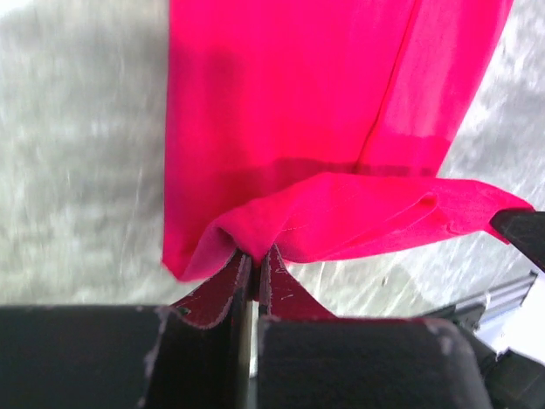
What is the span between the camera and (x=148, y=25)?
0.485 feet

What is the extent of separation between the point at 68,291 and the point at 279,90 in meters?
0.156

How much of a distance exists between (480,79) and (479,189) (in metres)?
0.097

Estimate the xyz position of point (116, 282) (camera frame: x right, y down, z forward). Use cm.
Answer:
(-8.8, 4.4, 19.2)

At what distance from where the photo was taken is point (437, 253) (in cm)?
37.8

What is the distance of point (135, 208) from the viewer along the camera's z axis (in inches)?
7.06

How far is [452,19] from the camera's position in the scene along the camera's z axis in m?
0.227

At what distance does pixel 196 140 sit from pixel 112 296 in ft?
0.335

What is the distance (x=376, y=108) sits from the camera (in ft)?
0.753

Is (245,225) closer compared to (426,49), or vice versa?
(245,225)

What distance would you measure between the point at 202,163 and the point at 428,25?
0.562 ft

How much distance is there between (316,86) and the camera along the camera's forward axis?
0.199 m

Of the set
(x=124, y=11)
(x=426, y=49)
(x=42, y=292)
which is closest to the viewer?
(x=124, y=11)

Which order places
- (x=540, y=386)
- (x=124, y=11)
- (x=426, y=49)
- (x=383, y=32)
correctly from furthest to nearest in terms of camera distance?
(x=540, y=386), (x=426, y=49), (x=383, y=32), (x=124, y=11)

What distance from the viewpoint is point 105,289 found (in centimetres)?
19.0

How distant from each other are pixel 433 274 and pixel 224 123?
0.329 m

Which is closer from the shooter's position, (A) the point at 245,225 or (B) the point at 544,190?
(A) the point at 245,225

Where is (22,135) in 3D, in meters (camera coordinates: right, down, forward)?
(-0.104, -0.028, 0.141)

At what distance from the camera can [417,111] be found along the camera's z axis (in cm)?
24.8

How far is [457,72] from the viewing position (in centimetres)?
25.2

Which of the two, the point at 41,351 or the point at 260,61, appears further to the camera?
the point at 260,61

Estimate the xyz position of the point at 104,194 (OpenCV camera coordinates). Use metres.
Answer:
(-0.083, -0.005, 0.168)

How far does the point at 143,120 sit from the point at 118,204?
4.5 centimetres
